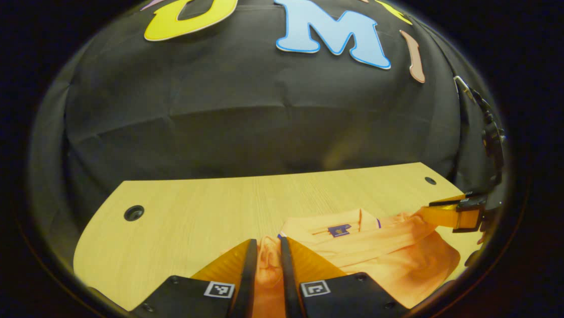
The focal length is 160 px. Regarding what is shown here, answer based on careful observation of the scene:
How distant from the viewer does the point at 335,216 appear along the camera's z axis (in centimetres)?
27.6

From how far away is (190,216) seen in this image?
0.255 metres

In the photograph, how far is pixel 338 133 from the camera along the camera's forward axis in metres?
0.458

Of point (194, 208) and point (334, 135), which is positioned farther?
point (334, 135)

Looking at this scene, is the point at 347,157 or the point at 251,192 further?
the point at 347,157

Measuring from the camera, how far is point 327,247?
20.5 cm

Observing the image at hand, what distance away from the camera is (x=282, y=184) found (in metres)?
0.380

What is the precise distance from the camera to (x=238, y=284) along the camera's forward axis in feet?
0.205

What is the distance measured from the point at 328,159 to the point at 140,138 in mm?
591

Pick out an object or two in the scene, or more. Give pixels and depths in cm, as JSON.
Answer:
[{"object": "table", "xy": [187, 219], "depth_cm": 24.6}, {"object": "orange shirt", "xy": [373, 244], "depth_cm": 20.0}]

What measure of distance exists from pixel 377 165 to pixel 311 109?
33.3cm

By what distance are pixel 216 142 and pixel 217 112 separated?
0.093 m

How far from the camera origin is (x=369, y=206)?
0.309 m

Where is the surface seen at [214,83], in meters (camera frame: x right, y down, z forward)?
(-0.176, -0.236, 0.363)

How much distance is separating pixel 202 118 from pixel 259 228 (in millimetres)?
344

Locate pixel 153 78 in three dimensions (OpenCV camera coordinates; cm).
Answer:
(-36.0, -27.5, 29.8)

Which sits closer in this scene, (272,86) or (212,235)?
(212,235)

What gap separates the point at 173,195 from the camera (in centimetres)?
30.7
